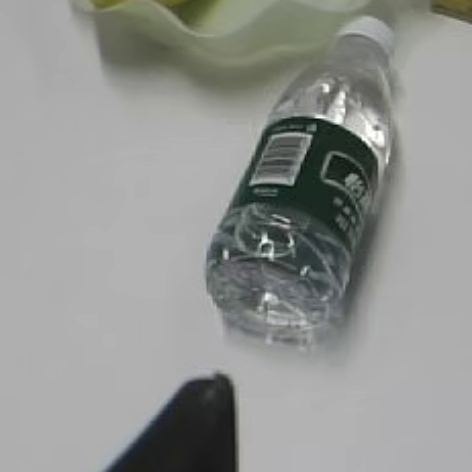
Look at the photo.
1. Tell me the width of the bottle in the real world. Report lengths in cm. Leave out the unit.
5.9
2. Camera-to-bottle range? Report lengths in cm. Leave out the unit.
41.7
